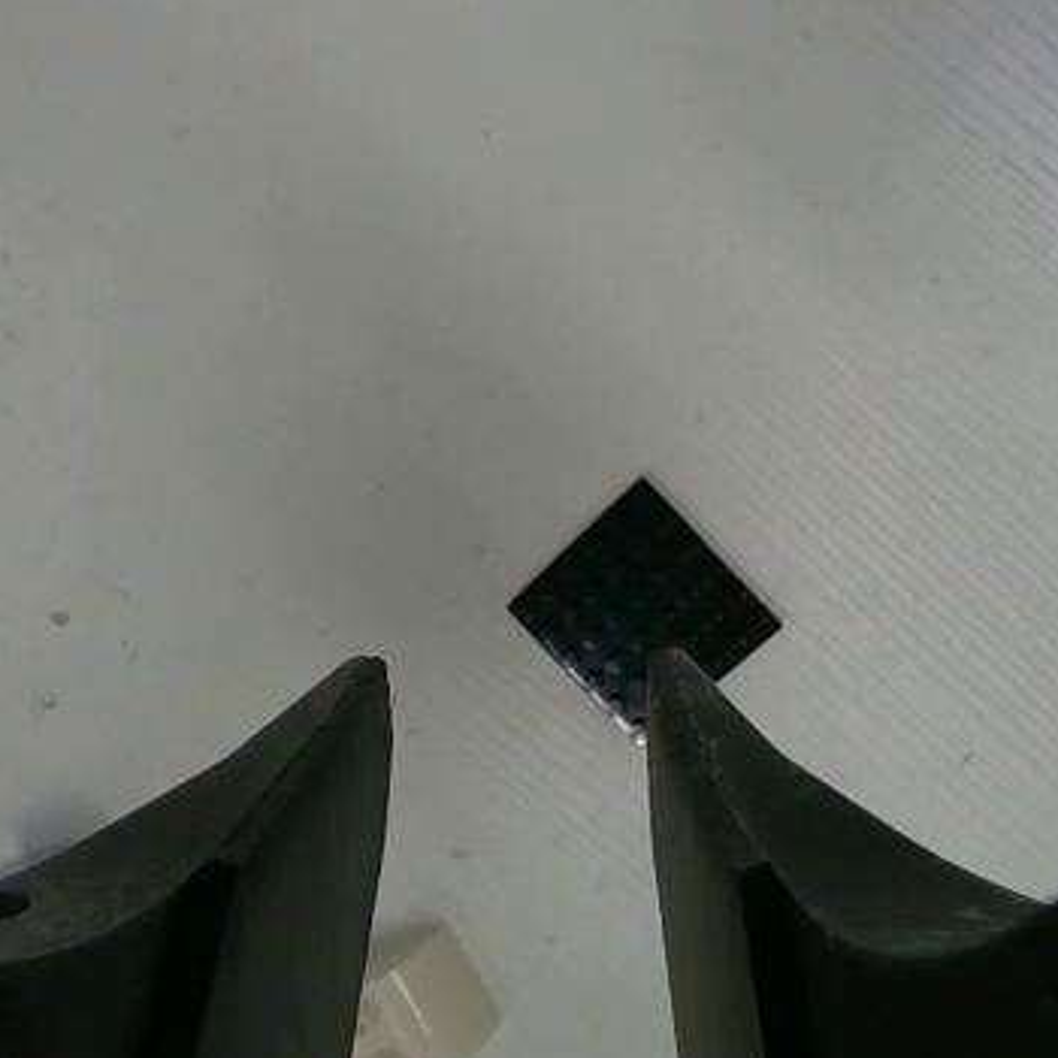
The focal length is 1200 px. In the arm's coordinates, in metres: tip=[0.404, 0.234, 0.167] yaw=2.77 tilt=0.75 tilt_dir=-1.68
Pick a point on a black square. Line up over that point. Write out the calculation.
Black square: pixel (645, 606)
Spot straight below the gripper: (679, 523)
Offset right in the image ≈ -0.008 m
Offset up in the image ≈ -0.020 m
Image right, in the arm's axes = (cos(yaw), sin(yaw)) = (cos(2.77), sin(2.77)) = (-0.932, 0.363)
Image up, in the arm's axes = (-sin(yaw), cos(yaw)) = (-0.363, -0.932)
Move = offset right · image right + offset up · image up = -0.008 · (-0.932, 0.363) + (-0.020) · (-0.363, -0.932) = (0.015, 0.016) m
Target = tip + move = (0.404, 0.234) + (0.015, 0.016) = (0.419, 0.250) m
Distance to move = √(0.015² + 0.016²) = 0.022 m
Lined up to begin with (within 0.02 m)? 0.022 ≥ 0.02, so no
